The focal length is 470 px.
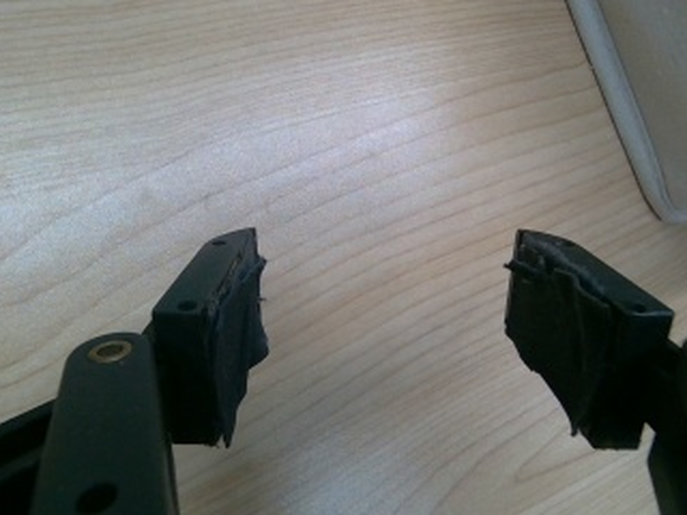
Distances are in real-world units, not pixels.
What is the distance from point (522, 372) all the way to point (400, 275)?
0.056 meters

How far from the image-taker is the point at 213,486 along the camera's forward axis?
12.4cm

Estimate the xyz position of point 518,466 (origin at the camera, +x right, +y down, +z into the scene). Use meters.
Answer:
(0.058, 0.070, 0.155)

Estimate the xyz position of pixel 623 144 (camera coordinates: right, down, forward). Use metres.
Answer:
(0.111, -0.045, 0.185)

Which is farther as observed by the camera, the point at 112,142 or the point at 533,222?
the point at 533,222

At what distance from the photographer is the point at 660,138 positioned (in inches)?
6.85

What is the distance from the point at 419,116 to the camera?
0.156 metres

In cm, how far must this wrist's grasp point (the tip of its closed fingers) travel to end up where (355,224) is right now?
3.6

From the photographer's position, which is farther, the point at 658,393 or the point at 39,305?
the point at 39,305

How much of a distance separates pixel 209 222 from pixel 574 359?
9.7 centimetres

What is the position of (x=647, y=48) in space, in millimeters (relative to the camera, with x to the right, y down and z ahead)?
(109, -75, 166)

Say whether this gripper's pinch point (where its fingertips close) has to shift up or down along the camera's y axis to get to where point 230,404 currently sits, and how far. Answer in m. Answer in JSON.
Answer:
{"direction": "down", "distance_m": 0.024}

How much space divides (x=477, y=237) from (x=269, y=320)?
0.248 ft

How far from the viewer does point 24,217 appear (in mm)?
116

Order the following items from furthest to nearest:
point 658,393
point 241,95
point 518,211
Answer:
point 518,211
point 241,95
point 658,393

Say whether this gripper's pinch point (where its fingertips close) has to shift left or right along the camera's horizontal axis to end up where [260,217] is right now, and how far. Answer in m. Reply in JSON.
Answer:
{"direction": "left", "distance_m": 0.033}

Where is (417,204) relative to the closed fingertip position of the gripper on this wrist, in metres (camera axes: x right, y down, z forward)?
(0.015, -0.019, 0.041)

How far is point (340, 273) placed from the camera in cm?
14.2

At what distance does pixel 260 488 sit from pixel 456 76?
0.477 ft

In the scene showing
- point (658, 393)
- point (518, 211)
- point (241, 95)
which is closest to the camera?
point (658, 393)

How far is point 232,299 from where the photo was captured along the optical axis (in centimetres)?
8.2

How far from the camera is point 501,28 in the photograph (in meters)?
0.171

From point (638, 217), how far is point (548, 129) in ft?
0.172

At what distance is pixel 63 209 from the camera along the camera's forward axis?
0.119 metres

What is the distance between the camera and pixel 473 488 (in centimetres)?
14.8

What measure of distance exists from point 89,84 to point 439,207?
0.358 feet

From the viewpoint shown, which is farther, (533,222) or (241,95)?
(533,222)
